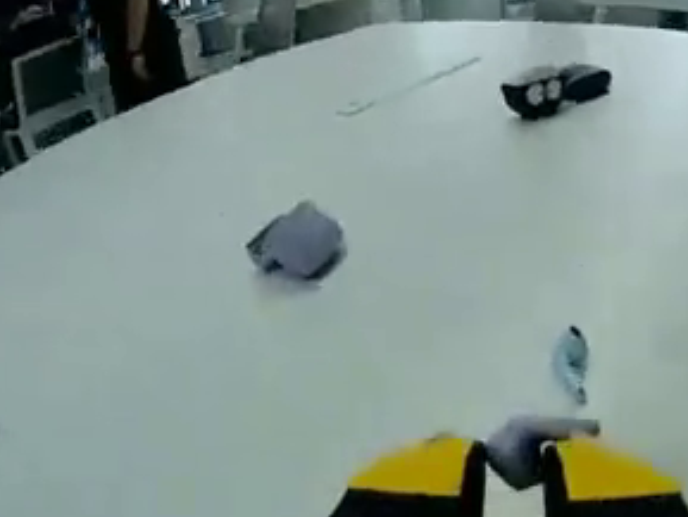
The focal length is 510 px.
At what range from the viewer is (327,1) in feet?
12.291

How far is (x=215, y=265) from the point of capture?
34.6cm

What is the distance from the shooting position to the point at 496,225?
0.311 m

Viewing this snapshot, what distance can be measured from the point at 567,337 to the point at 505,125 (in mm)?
317

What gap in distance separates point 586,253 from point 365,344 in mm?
136

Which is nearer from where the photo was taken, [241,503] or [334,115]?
[241,503]

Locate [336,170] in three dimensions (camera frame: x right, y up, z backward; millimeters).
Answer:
(-8, 77, -444)

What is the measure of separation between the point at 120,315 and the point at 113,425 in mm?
99

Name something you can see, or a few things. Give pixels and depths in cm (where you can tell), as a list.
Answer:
- white table (217, 339): 27.8 cm
- small pale earbud (536, 437)

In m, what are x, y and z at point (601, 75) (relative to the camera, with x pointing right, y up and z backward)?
(0.283, 0.209, -0.485)

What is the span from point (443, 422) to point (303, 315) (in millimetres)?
109

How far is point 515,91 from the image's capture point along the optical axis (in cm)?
44.2

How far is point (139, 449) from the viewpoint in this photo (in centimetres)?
22.0

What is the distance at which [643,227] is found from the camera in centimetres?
26.9

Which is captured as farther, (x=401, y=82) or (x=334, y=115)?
(x=401, y=82)

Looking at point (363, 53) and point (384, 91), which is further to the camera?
point (363, 53)

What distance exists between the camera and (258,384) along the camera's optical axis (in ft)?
0.791

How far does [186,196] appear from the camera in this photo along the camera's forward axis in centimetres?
46.7
